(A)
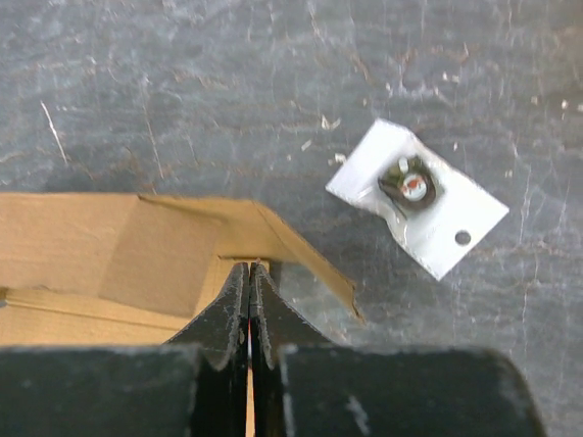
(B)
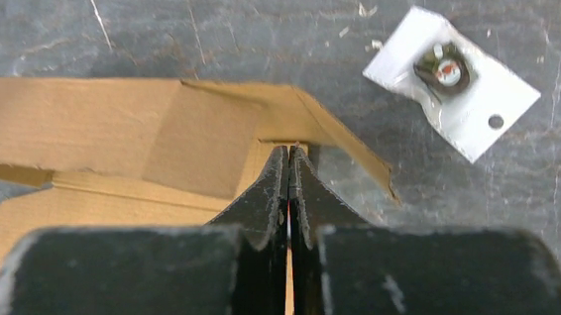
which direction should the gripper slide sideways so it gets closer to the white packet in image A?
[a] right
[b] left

a

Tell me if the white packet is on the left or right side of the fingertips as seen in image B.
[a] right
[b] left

a

